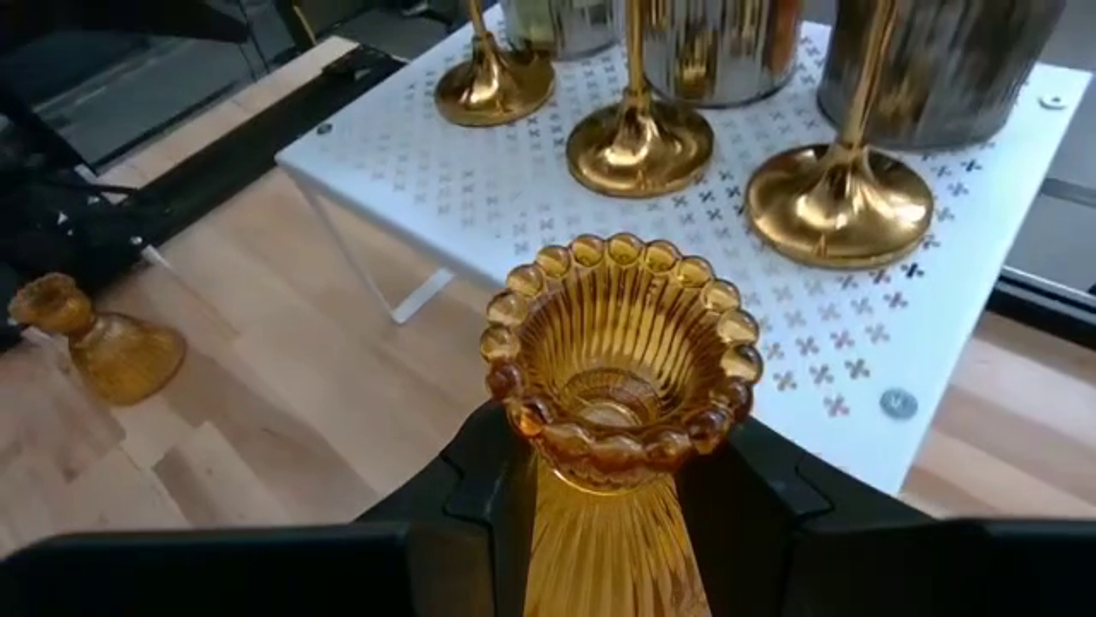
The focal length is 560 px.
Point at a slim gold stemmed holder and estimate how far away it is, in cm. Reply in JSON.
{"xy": [492, 88], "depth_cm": 28.4}
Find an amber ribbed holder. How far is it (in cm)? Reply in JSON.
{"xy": [619, 350], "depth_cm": 10.4}
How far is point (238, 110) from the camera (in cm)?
66.0
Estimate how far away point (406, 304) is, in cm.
42.4
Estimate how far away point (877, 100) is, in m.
0.22
